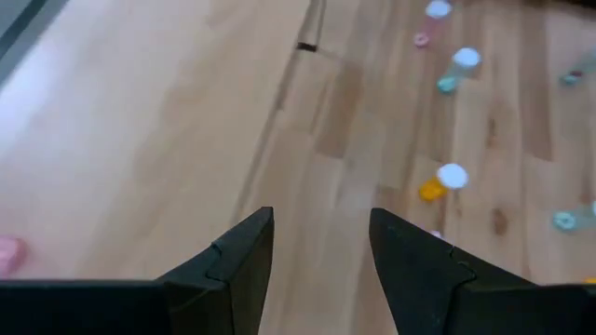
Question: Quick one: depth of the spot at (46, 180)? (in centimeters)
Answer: 19.8

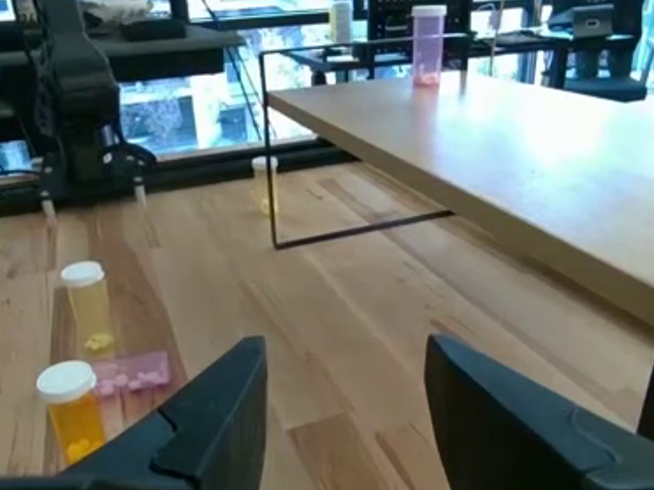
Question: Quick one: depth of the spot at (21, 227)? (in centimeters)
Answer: 61.5

